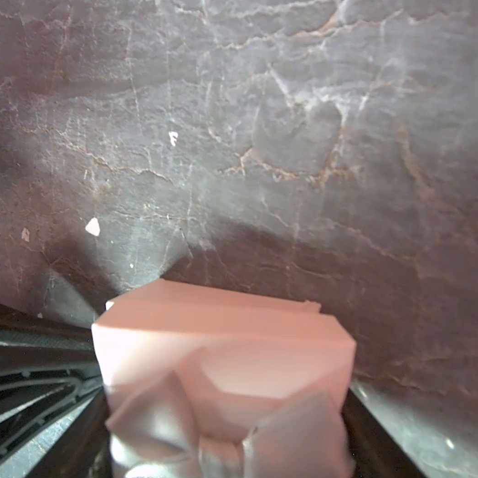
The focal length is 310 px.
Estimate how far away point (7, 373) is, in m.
0.112
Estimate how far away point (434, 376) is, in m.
0.105
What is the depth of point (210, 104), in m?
0.125
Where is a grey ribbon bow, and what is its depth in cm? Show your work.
Location: (285, 468)
Edges: (111, 440), (346, 440)
Apparent size = 346 - 111 = 235 px
Real size ≈ 5.9 cm
Distance from the camera = focal length × real size / apparent size = 310 × 5.9 / 235 = 7.8 cm
